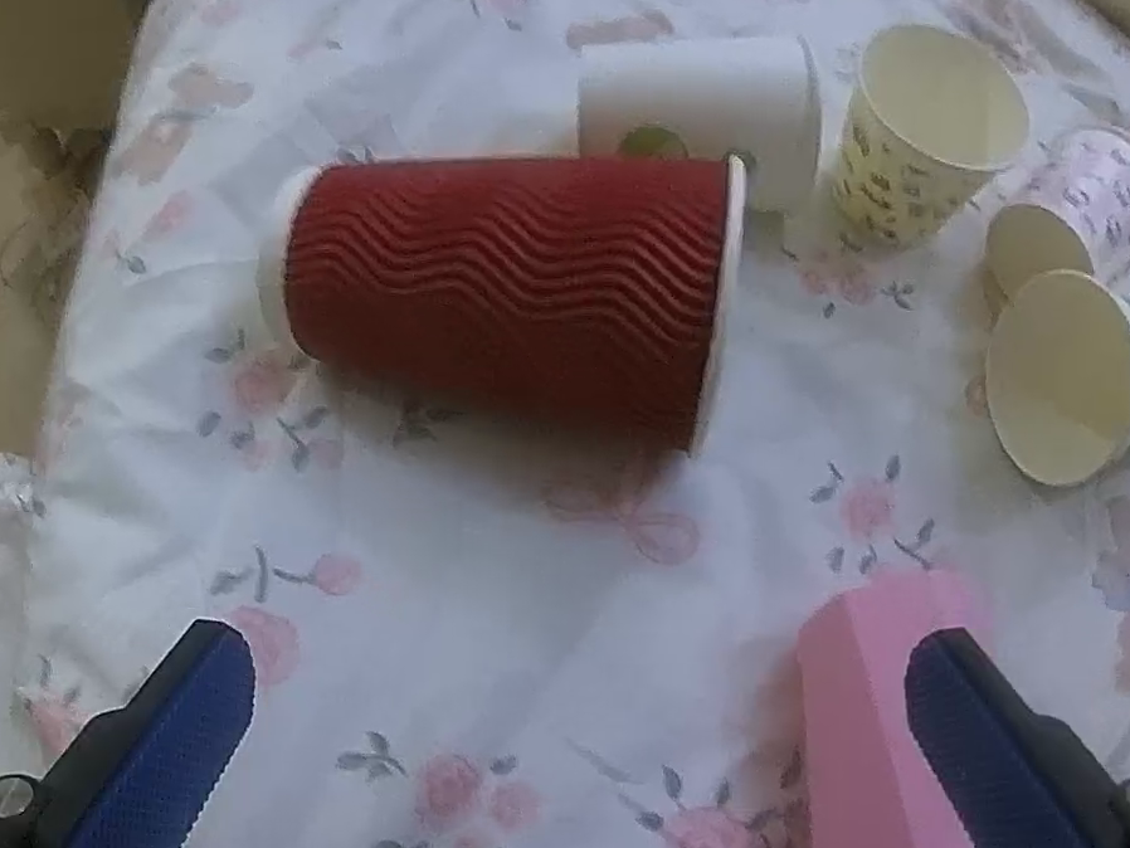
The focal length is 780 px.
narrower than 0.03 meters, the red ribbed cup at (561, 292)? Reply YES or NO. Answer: NO.
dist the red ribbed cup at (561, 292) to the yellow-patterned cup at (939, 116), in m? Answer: 0.162 meters.
